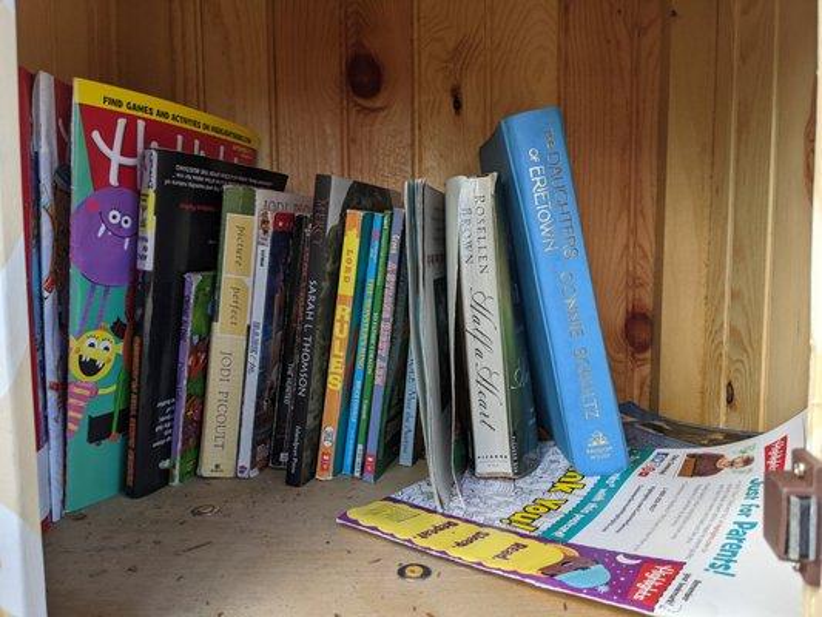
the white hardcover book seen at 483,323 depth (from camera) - 63 cm
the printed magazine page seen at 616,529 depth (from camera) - 57 cm
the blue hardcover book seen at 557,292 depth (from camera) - 64 cm
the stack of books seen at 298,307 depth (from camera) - 68 cm
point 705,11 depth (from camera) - 77 cm
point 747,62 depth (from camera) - 72 cm
